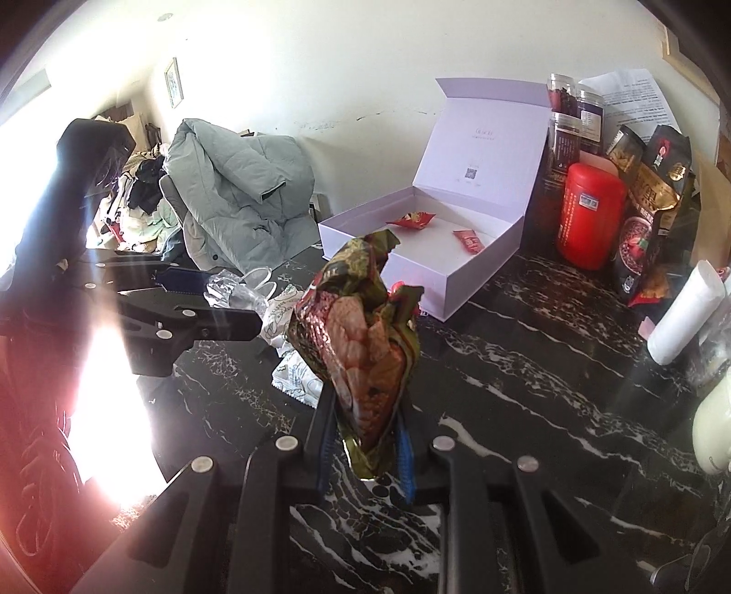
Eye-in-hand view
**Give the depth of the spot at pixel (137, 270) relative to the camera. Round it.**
Depth: 15 cm.

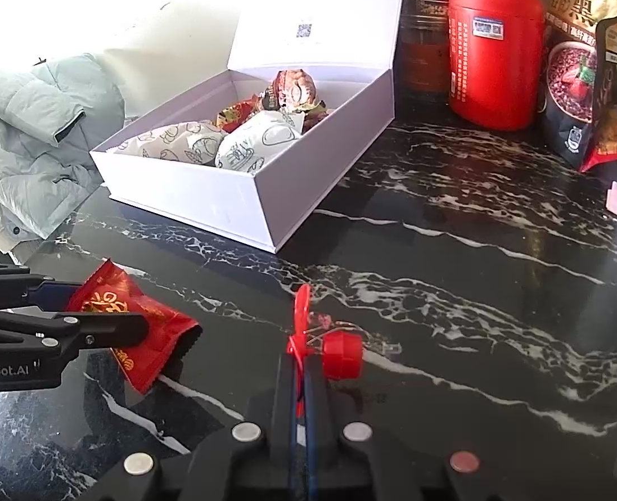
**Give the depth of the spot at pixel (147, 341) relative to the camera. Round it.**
Depth: 17 cm.

